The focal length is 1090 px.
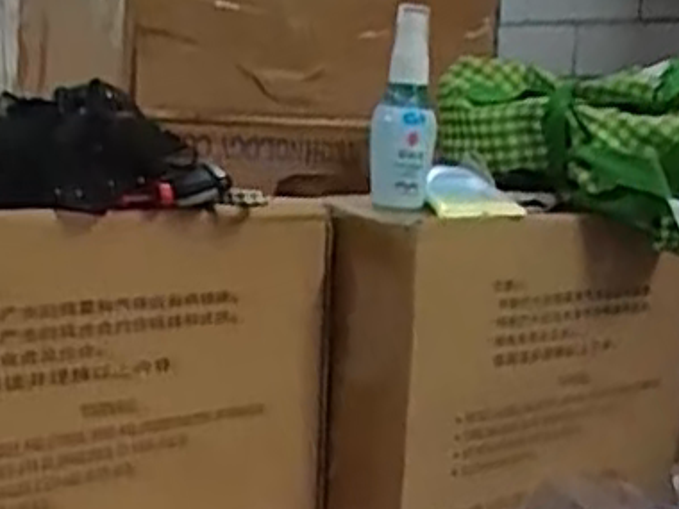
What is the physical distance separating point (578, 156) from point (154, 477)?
33.3 centimetres

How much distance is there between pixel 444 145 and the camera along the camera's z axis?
31.92 inches

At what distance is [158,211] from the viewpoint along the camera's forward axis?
22.95 inches

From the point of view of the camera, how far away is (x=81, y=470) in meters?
0.58

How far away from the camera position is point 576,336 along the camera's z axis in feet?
2.33

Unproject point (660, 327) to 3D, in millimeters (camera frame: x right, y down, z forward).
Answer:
(227, 52, 758)

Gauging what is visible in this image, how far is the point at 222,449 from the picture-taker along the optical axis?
2.085 feet

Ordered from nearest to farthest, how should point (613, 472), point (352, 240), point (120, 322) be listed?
point (120, 322) → point (352, 240) → point (613, 472)

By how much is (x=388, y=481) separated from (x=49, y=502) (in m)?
0.19

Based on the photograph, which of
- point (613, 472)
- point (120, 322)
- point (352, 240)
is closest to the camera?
point (120, 322)

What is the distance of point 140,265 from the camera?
582mm

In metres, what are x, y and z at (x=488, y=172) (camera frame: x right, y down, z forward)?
(0.104, -0.057, 0.753)

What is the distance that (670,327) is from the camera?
765 millimetres

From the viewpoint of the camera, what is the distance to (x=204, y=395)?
0.62 metres

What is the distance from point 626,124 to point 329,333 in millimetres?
228

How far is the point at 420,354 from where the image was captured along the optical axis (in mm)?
623

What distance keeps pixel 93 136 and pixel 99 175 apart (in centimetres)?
2.9

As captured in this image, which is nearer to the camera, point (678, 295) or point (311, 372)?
point (311, 372)

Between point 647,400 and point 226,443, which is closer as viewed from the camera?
point 226,443

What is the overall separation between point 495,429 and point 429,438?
5.4 cm

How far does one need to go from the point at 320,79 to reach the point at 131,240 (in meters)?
0.33

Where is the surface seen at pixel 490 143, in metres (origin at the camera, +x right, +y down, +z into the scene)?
(0.104, -0.076, 0.748)

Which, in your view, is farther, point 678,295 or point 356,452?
point 678,295
